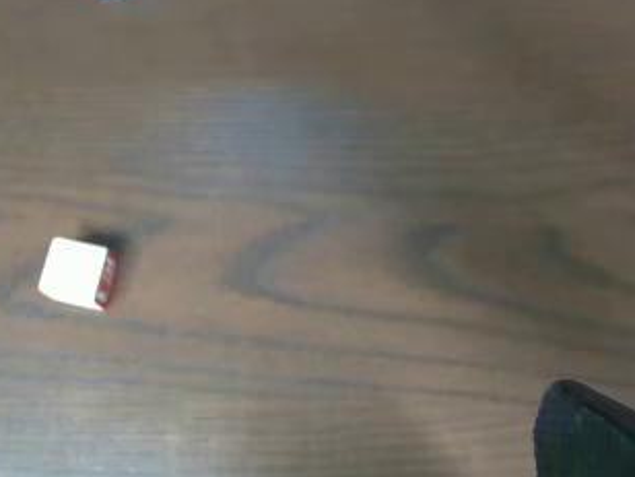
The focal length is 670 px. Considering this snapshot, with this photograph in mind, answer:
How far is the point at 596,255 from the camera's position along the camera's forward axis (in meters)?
0.396

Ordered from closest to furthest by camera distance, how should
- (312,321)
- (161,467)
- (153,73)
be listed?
(161,467), (312,321), (153,73)

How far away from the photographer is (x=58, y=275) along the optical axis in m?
0.337

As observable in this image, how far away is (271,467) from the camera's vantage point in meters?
0.351

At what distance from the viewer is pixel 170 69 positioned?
405 millimetres

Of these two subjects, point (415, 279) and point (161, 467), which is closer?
point (161, 467)

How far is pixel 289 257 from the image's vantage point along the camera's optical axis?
1.248 ft

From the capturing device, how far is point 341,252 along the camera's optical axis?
0.384m

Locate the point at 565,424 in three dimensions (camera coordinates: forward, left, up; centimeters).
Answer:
(9.4, -3.1, -2.4)

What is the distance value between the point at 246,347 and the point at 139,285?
6.9cm

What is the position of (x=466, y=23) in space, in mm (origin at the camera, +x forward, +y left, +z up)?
(429, -91, 134)

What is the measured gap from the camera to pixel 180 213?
1.251 feet

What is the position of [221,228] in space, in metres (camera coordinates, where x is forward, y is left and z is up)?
(0.381, 0.056, 0.006)

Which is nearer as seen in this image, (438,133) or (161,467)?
(161,467)

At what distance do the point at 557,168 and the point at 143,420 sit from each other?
0.889ft

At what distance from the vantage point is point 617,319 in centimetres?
38.7

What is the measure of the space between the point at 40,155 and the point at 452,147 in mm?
246

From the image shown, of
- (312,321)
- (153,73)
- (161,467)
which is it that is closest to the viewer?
(161,467)

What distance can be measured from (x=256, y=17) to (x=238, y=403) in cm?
23.6

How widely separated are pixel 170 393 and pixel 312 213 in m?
0.127

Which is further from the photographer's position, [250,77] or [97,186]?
[250,77]

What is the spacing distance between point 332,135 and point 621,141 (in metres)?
0.164

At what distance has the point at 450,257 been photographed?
0.389 meters
